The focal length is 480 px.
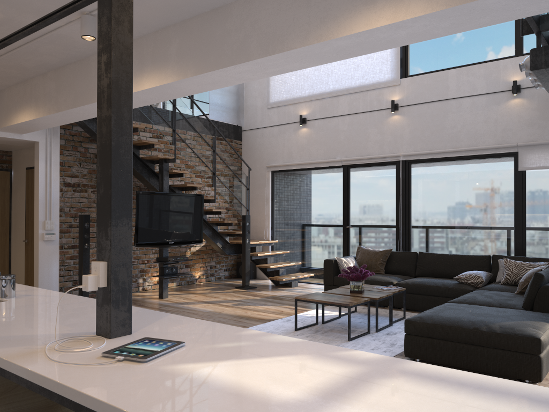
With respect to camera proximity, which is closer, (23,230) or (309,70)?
(23,230)

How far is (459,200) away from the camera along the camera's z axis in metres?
6.84

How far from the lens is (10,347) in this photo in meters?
1.71

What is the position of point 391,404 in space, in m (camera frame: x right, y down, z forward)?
(0.29, 0.48, 1.19)

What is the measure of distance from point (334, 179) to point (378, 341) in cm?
404

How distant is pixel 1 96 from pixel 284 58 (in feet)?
13.5

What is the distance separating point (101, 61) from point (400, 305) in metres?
5.02

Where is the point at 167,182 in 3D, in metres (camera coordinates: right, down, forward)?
(-1.55, -0.45, 6.87)

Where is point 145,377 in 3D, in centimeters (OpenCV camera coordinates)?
(-38, 48, 139)

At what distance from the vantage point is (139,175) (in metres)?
6.88

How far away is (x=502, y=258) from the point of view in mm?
5962

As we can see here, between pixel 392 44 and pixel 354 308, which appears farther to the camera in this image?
pixel 354 308

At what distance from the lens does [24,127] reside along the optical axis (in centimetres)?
561

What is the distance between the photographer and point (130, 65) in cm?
189

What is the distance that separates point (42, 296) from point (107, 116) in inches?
57.9

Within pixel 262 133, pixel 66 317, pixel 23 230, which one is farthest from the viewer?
pixel 262 133

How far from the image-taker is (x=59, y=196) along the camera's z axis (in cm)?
644

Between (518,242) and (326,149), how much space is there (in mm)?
3316

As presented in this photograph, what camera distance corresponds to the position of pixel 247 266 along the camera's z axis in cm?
781

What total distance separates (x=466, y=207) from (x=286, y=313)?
120 inches

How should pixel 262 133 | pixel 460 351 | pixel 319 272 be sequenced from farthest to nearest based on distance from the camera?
pixel 262 133 > pixel 319 272 > pixel 460 351

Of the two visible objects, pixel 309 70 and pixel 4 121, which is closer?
pixel 4 121

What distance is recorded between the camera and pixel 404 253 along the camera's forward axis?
6.77 meters
